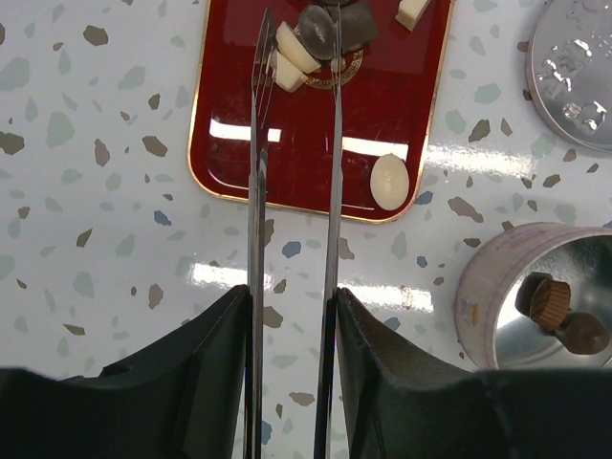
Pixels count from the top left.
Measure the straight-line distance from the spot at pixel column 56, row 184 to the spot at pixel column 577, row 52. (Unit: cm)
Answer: 40.7 centimetres
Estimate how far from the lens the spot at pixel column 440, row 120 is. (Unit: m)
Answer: 0.280 metres
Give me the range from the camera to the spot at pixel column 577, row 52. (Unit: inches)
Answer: 10.7 inches
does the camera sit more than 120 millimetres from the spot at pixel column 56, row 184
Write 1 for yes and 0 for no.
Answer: 1
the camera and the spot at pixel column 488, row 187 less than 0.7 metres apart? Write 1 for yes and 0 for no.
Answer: 1
